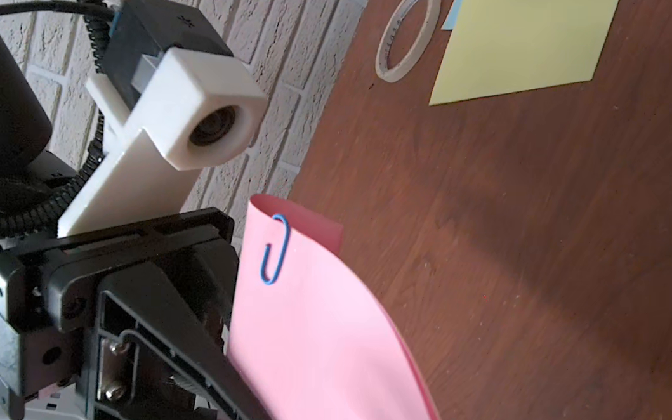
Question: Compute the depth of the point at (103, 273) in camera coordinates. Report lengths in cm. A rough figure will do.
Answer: I'd say 16cm.

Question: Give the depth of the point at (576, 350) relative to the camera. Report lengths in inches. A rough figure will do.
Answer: Maybe 8in.

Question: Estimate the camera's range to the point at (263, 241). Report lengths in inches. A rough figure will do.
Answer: 5in from the camera.

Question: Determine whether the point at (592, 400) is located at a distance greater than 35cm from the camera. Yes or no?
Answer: no

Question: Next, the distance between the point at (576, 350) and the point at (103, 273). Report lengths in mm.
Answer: Around 200mm, point to point.

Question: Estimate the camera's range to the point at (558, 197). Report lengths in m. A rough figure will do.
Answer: Depth: 0.22m.

